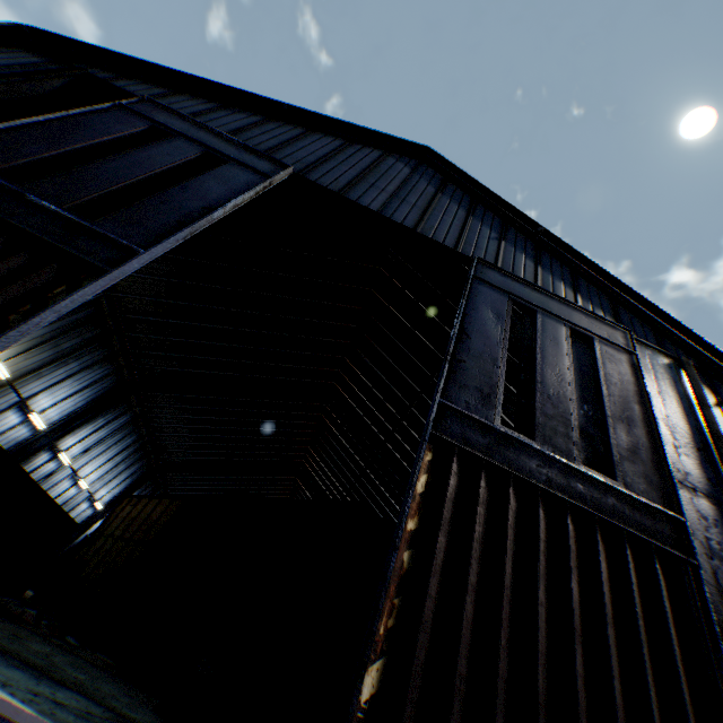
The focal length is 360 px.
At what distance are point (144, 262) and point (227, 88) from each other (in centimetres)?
937

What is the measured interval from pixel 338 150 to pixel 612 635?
1375 cm

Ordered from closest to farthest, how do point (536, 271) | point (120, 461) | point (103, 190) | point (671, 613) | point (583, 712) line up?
point (583, 712) → point (671, 613) → point (103, 190) → point (536, 271) → point (120, 461)

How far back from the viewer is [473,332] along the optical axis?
773 centimetres

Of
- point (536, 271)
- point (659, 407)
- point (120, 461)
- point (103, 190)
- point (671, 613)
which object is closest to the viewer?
point (671, 613)

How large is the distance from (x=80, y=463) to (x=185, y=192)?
79.3ft

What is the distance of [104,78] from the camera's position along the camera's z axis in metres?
10.6

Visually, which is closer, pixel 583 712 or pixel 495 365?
pixel 583 712

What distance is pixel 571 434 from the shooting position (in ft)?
21.8

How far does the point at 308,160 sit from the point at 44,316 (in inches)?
343

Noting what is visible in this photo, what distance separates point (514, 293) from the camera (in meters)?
9.32

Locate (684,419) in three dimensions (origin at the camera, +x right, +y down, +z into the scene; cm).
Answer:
(735, 133, 823)

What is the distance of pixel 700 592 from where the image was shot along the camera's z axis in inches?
209

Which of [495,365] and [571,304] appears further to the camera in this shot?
[571,304]

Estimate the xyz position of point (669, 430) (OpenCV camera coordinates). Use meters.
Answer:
(6.65, 1.50, 7.81)

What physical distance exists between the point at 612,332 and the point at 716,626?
6551 mm

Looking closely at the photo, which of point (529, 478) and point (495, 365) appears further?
point (495, 365)

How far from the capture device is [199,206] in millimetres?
7750

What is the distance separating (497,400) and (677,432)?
4623 millimetres

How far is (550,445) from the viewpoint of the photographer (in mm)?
6309

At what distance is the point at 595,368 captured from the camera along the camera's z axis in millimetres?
8281

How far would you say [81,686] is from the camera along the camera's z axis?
5.14m

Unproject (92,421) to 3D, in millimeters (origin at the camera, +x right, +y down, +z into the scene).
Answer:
(-16735, 3754, 22453)
